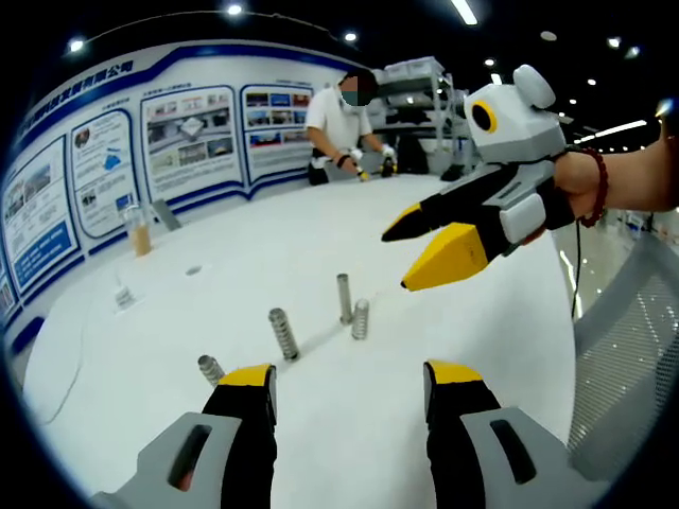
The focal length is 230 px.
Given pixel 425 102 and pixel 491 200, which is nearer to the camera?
pixel 491 200

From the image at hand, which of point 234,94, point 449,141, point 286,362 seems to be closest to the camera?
point 286,362

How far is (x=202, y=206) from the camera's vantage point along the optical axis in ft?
5.80

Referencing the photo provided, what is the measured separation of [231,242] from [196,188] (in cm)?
169.2

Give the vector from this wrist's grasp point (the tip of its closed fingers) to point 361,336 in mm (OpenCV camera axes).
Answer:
(13, 19, 103)

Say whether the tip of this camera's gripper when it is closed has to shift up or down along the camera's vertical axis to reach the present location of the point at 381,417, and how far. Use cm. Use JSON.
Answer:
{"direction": "down", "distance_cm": 6.0}

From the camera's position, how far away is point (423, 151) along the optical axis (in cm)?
213.3

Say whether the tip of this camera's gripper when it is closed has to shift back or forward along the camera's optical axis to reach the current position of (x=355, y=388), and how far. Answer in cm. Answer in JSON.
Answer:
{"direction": "forward", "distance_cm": 5.0}

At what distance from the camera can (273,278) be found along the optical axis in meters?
0.34

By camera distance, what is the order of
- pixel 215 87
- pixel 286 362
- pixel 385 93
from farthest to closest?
pixel 385 93 > pixel 215 87 > pixel 286 362

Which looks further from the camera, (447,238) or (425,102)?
(425,102)

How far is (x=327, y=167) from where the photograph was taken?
1.39 meters

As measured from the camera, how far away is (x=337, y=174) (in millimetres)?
1429

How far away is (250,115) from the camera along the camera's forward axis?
5.884 feet

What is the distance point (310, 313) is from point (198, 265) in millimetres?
320

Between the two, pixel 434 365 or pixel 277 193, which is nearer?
pixel 434 365

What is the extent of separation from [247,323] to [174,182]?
201.3 centimetres

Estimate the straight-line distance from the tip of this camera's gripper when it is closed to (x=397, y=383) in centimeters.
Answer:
7.8

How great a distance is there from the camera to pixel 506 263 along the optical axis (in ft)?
1.04

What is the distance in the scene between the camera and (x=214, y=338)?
22.2 centimetres

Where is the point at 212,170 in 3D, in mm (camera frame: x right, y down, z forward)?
(-1246, -846, 1734)

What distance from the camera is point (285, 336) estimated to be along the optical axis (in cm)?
18.4

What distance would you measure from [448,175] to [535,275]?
1.22 metres

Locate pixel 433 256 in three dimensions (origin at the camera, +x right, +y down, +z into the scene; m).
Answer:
(0.046, -0.002, 0.110)

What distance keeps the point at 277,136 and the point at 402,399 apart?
2.57 meters

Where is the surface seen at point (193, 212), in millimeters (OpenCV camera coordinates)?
(-1408, -441, 1720)

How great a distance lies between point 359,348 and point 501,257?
313 mm
